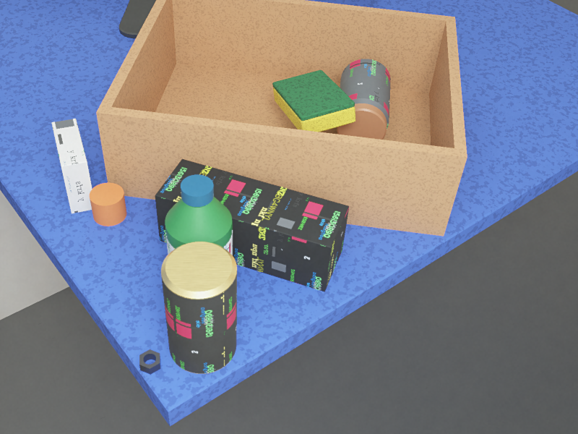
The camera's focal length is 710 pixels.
In this picture, how far from the camera is the spot at x=308, y=104, in inches? Tell me briefly.
Roughly 34.3 inches from the viewpoint.
Say the depth of the box at x=269, y=224. Measure in inches. Tell me briefly.
I'd say 28.9 inches.
Which is at less depth: the jar at x=367, y=98 or the nut at x=149, y=356? Tell me briefly.
The nut, it seems.
How far is it from the nut at x=149, y=356 over to the jar at x=367, y=98, in inches? Tell me briefly.
It comes to 16.7 inches.
Which one is farther, camera-wise: the spot at x=274, y=45 or the spot at x=100, y=174? Tell me briefly.
The spot at x=274, y=45 is more distant.
Find the depth of the spot at x=214, y=19. Measure in inches. Tell me briefly.
Roughly 39.4 inches from the viewpoint.
what depth is the spot at x=67, y=251 at
Measure in inches. Tell me briefly.
The camera is 31.0 inches from the spot at x=67, y=251.
